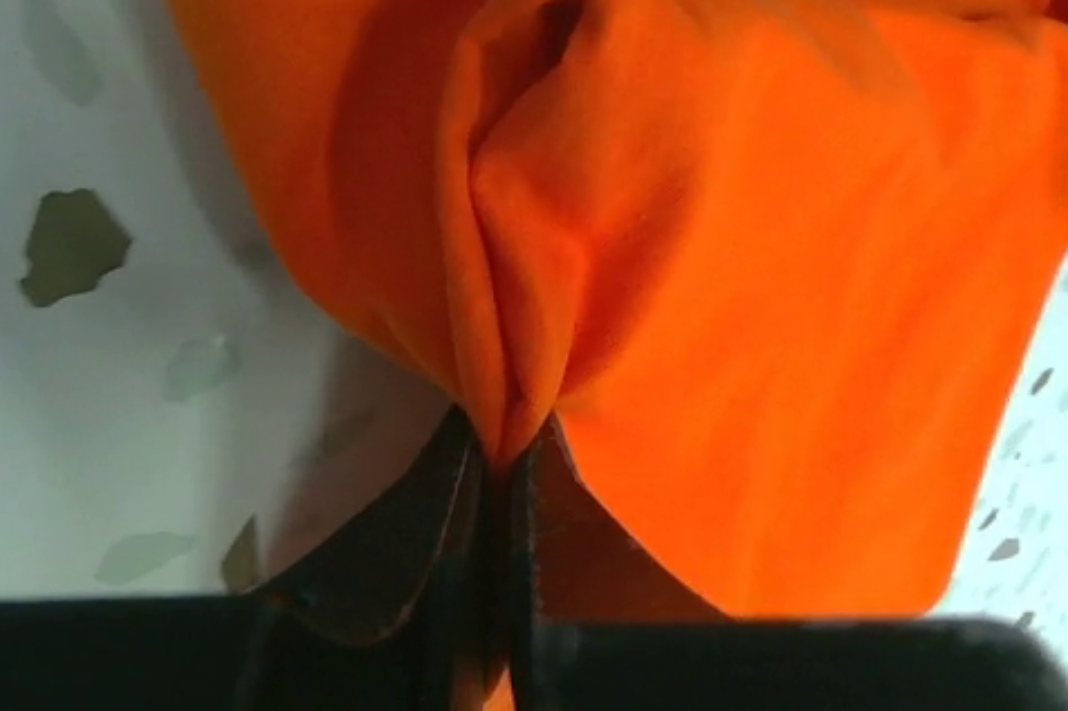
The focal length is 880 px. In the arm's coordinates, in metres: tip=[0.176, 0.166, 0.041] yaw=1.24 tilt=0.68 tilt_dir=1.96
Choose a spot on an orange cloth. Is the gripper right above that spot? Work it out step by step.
Orange cloth: pixel (696, 155)
Going straight down, the gripper lands at: (415, 331)
Offset right in the image ~ 0.034 m
Offset up in the image ~ 0.042 m
Image right, in the arm's axes = (cos(yaw), sin(yaw)) = (cos(1.24), sin(1.24)) = (0.325, 0.946)
Image up, in the arm's axes = (-sin(yaw), cos(yaw)) = (-0.946, 0.325)
Move = offset right * image right + offset up * image up = 0.034 * (0.325, 0.946) + 0.042 * (-0.946, 0.325) = (-0.029, 0.046) m
Goal = tip + move = (0.176, 0.166) + (-0.029, 0.046) = (0.147, 0.212) m
Distance to move = sqrt((-0.029)**2 + 0.046**2) = 0.054 m
Lined up (within 0.02 m)? 0.054 >= 0.02, so no
